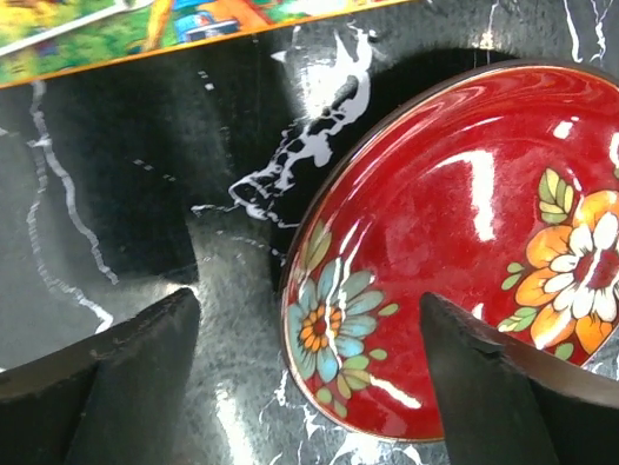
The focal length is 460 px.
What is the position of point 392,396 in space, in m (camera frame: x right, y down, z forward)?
(0.035, 0.069, 0.191)

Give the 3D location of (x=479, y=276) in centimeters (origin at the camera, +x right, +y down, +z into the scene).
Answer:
(6.8, 1.7, 18.1)

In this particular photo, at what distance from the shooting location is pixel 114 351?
3.61 inches

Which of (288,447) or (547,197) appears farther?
(288,447)

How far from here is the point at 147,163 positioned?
0.452ft

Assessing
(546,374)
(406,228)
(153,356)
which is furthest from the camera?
(406,228)

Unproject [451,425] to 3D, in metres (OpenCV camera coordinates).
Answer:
(0.037, 0.050, 0.117)

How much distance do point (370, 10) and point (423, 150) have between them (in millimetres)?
45

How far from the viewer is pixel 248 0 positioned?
0.106 metres

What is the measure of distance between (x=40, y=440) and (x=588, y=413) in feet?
0.245

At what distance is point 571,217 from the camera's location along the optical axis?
0.180m

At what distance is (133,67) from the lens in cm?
12.6

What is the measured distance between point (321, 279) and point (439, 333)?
45 mm

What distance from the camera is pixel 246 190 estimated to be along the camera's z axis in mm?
149

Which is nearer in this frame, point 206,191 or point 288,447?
point 206,191

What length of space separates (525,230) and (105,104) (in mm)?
153

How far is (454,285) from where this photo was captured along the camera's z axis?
7.09 inches

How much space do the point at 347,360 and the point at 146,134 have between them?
0.358 feet

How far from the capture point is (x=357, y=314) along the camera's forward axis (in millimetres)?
172

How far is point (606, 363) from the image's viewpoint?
243 mm

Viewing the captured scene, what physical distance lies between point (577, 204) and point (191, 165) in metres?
0.147

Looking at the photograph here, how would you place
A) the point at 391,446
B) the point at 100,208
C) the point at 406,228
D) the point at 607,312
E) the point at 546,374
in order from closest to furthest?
the point at 546,374, the point at 100,208, the point at 406,228, the point at 607,312, the point at 391,446

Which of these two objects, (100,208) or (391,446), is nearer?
(100,208)
